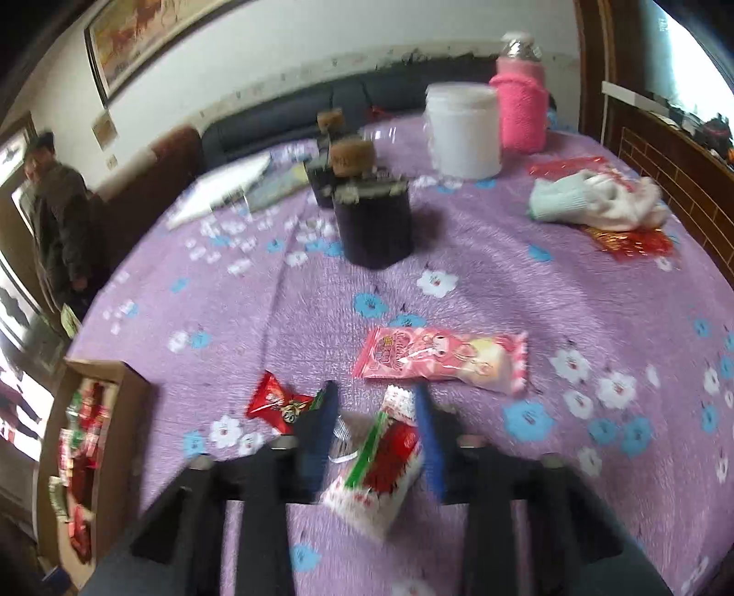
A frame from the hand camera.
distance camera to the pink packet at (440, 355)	13.9 cm
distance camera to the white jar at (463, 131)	22.6 cm
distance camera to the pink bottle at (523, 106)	24.4 cm
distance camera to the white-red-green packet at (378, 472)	11.0 cm
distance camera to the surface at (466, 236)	20.5 cm
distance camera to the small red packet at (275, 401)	14.5 cm
